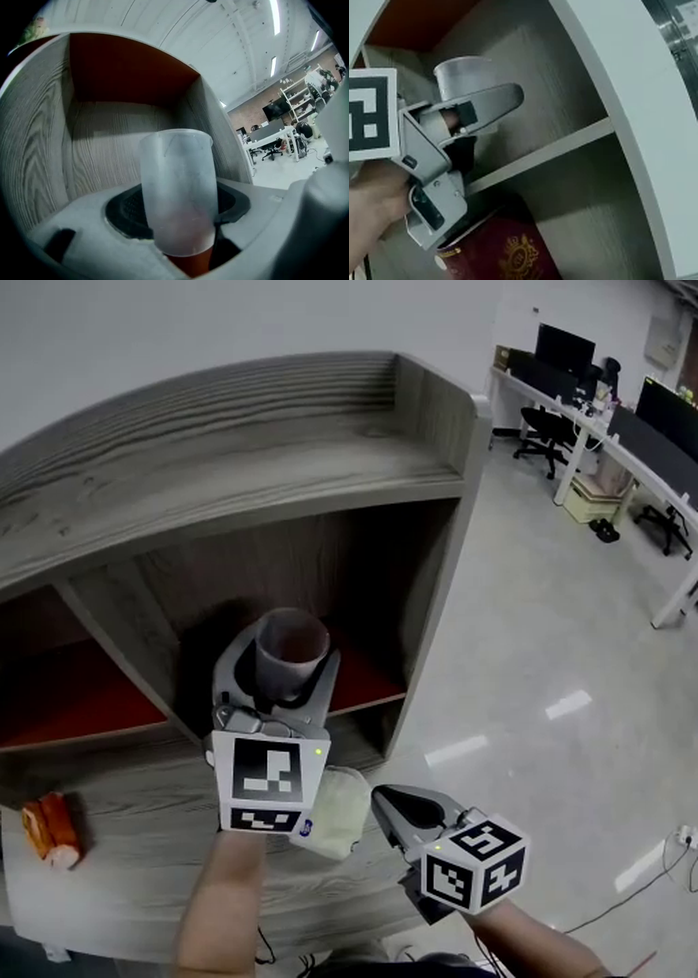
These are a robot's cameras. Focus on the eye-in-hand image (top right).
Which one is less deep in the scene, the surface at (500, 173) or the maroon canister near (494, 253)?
The surface at (500, 173)
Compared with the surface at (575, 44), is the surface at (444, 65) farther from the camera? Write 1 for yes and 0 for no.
1
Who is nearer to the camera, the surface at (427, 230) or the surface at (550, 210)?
The surface at (427, 230)
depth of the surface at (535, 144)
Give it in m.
0.317 meters
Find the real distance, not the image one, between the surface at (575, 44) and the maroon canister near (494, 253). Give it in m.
0.256 meters
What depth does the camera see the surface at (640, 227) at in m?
0.257 meters
